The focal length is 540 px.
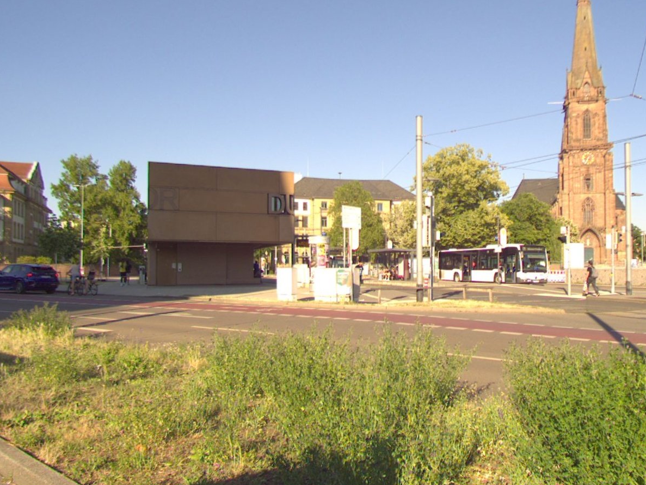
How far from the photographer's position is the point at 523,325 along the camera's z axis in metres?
13.2

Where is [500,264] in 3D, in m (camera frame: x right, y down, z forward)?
(13.02, 1.56, 38.60)

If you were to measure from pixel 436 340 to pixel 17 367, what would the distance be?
7.04 meters

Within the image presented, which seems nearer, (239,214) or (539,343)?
(539,343)

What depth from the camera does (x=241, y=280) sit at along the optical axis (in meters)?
39.5

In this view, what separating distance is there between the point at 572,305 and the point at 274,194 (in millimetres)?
21254

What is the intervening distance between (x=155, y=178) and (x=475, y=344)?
28446 mm

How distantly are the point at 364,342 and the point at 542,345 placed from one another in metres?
3.42

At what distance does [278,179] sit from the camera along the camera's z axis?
121 feet

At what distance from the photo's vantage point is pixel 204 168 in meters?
35.5

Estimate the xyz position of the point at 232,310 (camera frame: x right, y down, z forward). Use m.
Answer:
(-3.03, 2.25, 18.82)

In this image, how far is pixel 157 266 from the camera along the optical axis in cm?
3797

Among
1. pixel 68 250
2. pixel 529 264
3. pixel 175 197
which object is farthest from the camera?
pixel 68 250

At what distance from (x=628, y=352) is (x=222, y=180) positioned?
29836mm

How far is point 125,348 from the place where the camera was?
9.45m

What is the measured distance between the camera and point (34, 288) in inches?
1205

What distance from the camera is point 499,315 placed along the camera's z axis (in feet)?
51.0

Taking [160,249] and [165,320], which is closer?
[165,320]

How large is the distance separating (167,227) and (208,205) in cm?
283

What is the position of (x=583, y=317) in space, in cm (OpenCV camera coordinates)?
(771, 215, 1533)

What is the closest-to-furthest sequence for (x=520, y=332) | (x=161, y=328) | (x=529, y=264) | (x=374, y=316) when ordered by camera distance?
(x=520, y=332) < (x=161, y=328) < (x=374, y=316) < (x=529, y=264)

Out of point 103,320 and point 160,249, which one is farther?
point 160,249

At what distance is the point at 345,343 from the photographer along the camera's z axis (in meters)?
10.8
